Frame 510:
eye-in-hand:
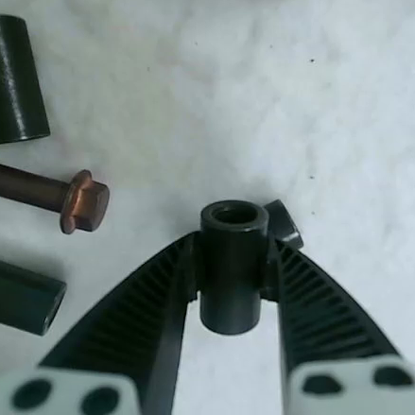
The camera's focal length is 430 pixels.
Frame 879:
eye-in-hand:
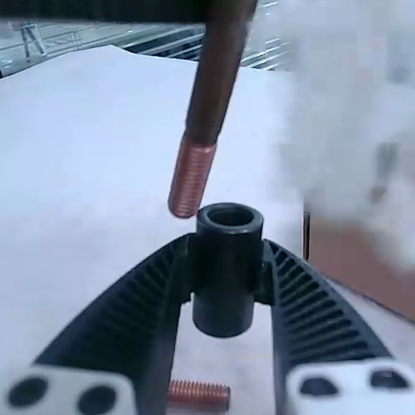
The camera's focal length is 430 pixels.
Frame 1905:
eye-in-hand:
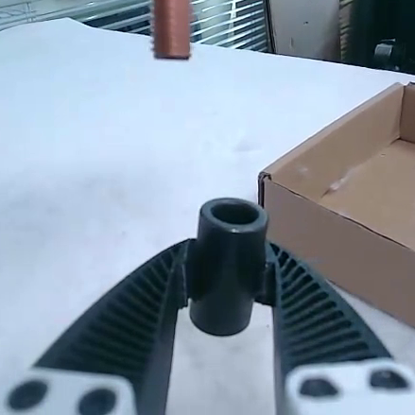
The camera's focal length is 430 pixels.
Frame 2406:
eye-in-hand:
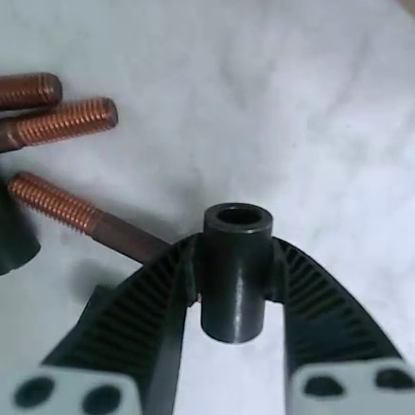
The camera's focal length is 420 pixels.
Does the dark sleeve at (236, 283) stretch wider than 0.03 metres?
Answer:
no
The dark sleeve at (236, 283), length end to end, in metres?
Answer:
0.041
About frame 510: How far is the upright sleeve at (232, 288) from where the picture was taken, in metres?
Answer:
0.123
